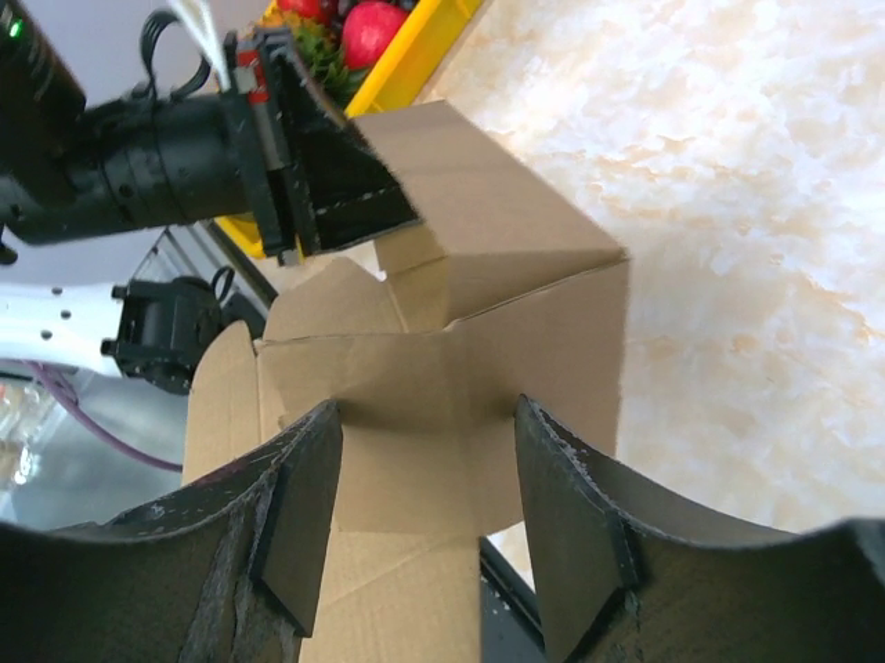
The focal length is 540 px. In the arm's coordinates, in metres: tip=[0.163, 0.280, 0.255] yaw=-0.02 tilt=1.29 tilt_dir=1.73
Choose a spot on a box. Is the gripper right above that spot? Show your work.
Box: pixel (499, 304)
Spot straight below the gripper: (428, 409)
Offset right in the picture ≈ 0.028 m
Offset up in the picture ≈ 0.021 m
Picture right, in the arm's axes = (cos(yaw), sin(yaw)) = (cos(-0.02), sin(-0.02)) = (1.000, -0.020)
Picture up, in the arm's axes = (-sin(yaw), cos(yaw)) = (0.020, 1.000)
Move = offset right × picture right + offset up × picture up = 0.028 × (1.000, -0.020) + 0.021 × (0.020, 1.000) = (0.028, 0.020) m
Goal = tip + move = (0.163, 0.280) + (0.028, 0.020) = (0.191, 0.300) m
Length of the move = √(0.028² + 0.020²) = 0.034 m
Lined up (within 0.02 m)? 0.034 ≥ 0.02, so no
